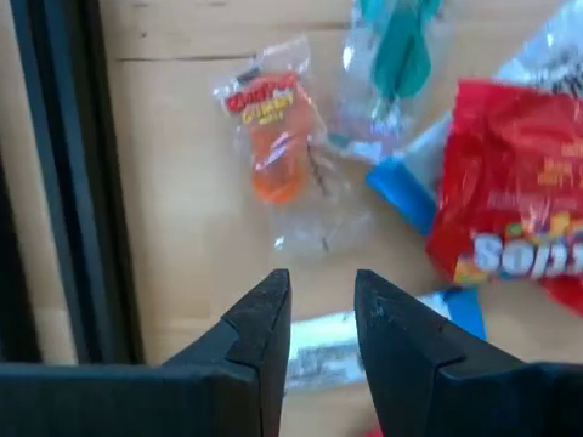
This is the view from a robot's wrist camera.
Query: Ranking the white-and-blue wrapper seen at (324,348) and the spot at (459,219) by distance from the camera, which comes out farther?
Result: the white-and-blue wrapper seen at (324,348)
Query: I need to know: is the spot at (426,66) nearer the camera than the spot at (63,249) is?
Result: yes
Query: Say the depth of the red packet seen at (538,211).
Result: about 12.4 cm
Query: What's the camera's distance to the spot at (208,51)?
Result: about 14.3 cm
